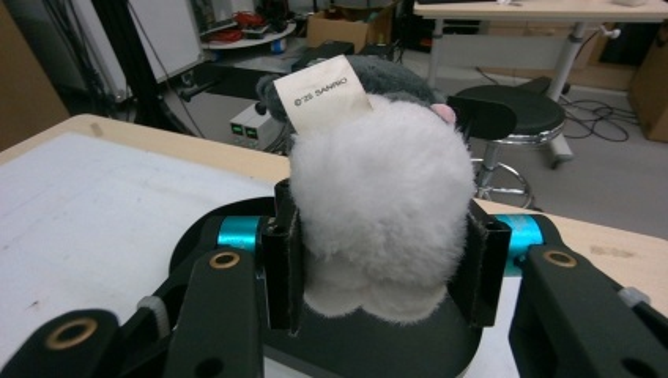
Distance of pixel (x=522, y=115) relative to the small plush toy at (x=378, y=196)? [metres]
Approximately 1.063 m
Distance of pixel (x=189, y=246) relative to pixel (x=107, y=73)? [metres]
Approximately 1.883 m
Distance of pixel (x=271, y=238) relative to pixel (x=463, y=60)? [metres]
Approximately 1.898 m
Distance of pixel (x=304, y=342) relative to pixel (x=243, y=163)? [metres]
Approximately 0.324 m
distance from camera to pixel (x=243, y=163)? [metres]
Approximately 0.543 m
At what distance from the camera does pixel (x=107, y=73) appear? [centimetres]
Approximately 178.6 cm
